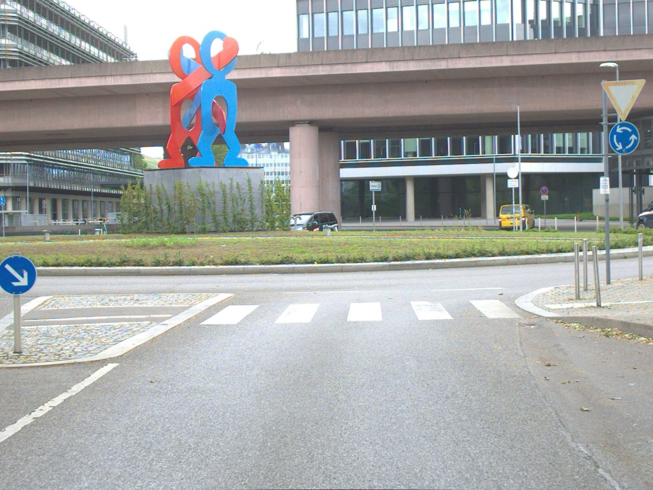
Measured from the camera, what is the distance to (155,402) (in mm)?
11317

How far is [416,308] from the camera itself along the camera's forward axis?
22486 millimetres

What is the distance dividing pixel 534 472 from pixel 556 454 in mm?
695

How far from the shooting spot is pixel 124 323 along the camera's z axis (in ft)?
63.2

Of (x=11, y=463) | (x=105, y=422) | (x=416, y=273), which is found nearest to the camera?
(x=11, y=463)

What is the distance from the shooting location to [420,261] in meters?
36.0

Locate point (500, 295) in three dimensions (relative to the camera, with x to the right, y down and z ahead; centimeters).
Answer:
(322, 93, 2581)

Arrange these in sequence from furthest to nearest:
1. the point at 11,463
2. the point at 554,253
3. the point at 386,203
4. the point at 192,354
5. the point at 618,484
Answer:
the point at 386,203 > the point at 554,253 > the point at 192,354 > the point at 11,463 > the point at 618,484

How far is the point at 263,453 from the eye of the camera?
897 centimetres

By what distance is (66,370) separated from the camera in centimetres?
1356

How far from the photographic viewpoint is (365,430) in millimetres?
9862

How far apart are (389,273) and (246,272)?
346 centimetres

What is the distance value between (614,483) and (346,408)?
332 cm

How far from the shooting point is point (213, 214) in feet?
163

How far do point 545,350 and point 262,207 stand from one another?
116 ft

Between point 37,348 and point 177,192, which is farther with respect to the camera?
point 177,192

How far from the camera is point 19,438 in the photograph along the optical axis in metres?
9.56

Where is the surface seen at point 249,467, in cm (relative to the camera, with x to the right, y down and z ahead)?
(-46, 133, 843)

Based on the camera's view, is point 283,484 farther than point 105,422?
No

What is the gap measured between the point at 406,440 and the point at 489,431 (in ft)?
2.37

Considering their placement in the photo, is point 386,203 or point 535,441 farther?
point 386,203

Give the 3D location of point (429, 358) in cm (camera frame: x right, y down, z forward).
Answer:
(108, 118, 1467)

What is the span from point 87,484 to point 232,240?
33495 millimetres
